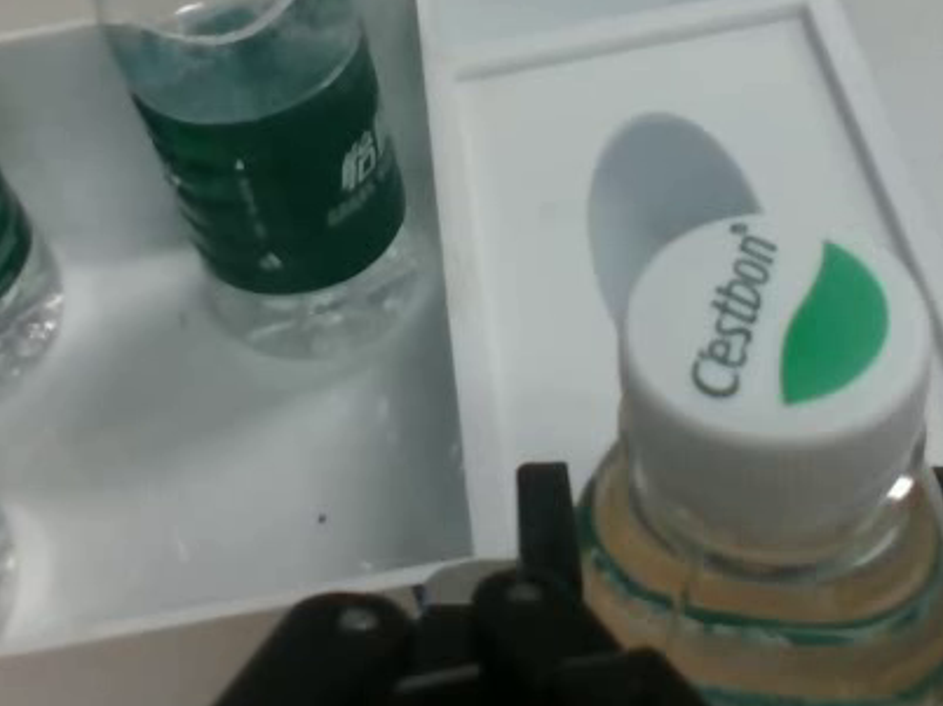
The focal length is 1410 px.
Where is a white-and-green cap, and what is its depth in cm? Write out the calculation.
Position in the image: (775, 338)
Endpoints: (776, 221), (776, 542)
Size in pixels = 542 - 221 = 321 px
Actual size ≈ 3.4 cm
Depth = focal length × actual size / size in pixels = 1410 × 3.4 / 321 = 14.9 cm
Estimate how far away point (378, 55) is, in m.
0.403
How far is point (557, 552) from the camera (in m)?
0.154
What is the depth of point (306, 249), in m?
0.366
